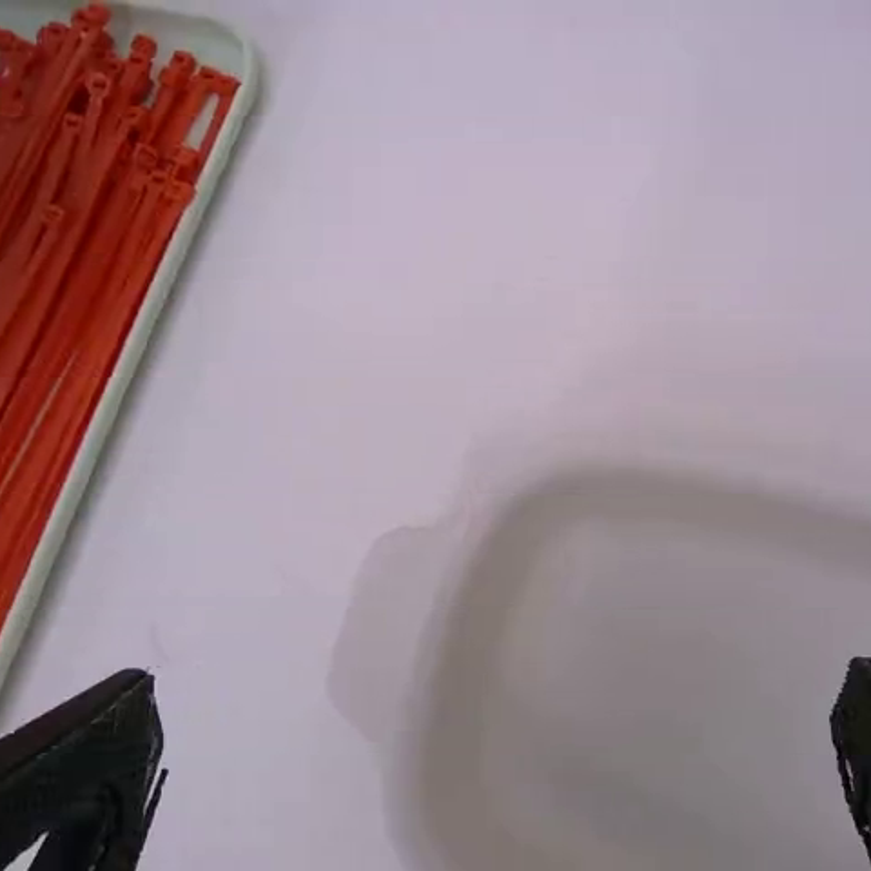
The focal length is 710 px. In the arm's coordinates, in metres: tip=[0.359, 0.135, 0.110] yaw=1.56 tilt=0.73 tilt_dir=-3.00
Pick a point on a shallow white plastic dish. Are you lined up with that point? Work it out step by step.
Shallow white plastic dish: pixel (211, 40)
Spot straight below the gripper: (564, 668)
Error right in the picture ≈ -0.146 m
Error up in the picture ≈ 0.264 m
Picture right, in the arm's axes = (cos(yaw), sin(yaw)) = (cos(1.56), sin(1.56)) = (0.011, 1.000)
Picture up, in the arm's axes = (-sin(yaw), cos(yaw)) = (-1.000, 0.011)
Move = error right × picture right + error up × picture up = -0.146 × (0.011, 1.000) + 0.264 × (-1.000, 0.011) = (-0.266, -0.143) m
Target = tip + move = (0.359, 0.135) + (-0.266, -0.143) = (0.093, -0.008) m
Length of the move = √((-0.266)² + (-0.143)²) = 0.302 m
Lined up (within 0.02 m)? 0.302 ≥ 0.02, so no
